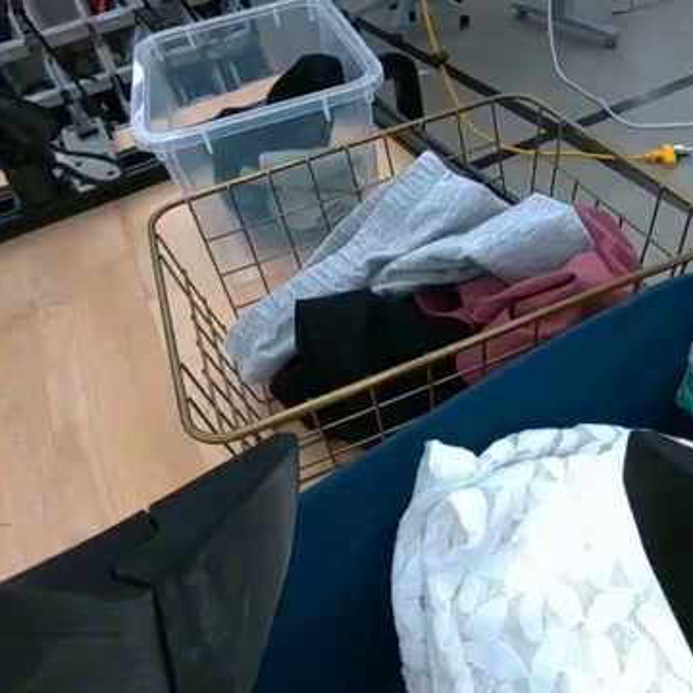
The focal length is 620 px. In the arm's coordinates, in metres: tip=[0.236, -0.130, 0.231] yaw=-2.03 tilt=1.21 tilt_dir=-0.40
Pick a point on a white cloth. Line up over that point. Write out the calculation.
White cloth: pixel (553, 559)
Where the gripper would land: below the image
Error right in the image ≈ 0.026 m
Error up in the image ≈ 0.045 m
Image right, in the arm's axes = (cos(yaw), sin(yaw)) = (cos(-2.03), sin(-2.03)) = (-0.443, -0.896)
Image up, in the arm's axes = (-sin(yaw), cos(yaw)) = (0.896, -0.443)
Move = error right × image right + error up × image up = 0.026 × (-0.443, -0.896) + 0.045 × (0.896, -0.443) = (0.029, -0.043) m
Target = tip + move = (0.236, -0.130) + (0.029, -0.043) = (0.265, -0.173) m
Length of the move = √(0.029² + (-0.043)²) = 0.052 m
Lined up before the move (within 0.02 m)? 0.052 ≥ 0.02, so no
